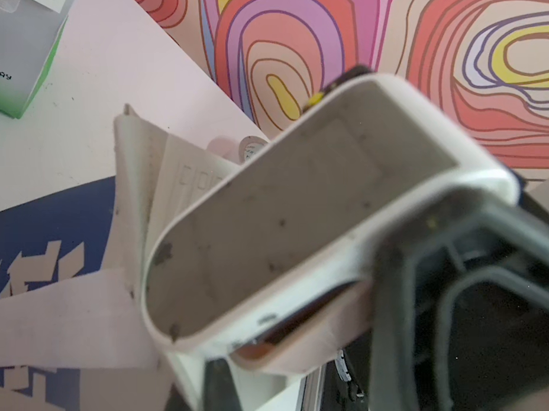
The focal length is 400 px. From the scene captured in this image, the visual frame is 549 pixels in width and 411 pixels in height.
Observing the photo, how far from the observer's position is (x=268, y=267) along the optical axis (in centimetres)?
6.8

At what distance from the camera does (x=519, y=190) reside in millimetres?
75

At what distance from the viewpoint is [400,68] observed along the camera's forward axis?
64.3 cm

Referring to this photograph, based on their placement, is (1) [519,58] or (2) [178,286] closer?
(2) [178,286]

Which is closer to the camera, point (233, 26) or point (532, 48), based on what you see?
point (532, 48)

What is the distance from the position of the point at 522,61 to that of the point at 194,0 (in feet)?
1.608

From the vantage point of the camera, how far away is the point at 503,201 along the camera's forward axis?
0.228ft

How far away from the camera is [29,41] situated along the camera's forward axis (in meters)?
0.301

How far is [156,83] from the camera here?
0.552 m

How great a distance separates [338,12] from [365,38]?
5.6 cm

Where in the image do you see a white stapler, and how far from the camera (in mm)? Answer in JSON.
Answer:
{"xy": [277, 225], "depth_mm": 70}

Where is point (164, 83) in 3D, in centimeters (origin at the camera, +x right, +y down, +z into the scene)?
(-16.7, -17.3, 56.5)

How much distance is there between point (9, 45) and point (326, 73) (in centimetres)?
49.0

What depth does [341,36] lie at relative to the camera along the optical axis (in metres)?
0.627

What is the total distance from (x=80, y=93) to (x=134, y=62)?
0.120m

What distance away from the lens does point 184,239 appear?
0.079 metres

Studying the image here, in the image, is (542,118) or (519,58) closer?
(519,58)

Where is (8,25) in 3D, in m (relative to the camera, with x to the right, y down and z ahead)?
(-0.225, -0.143, 0.287)
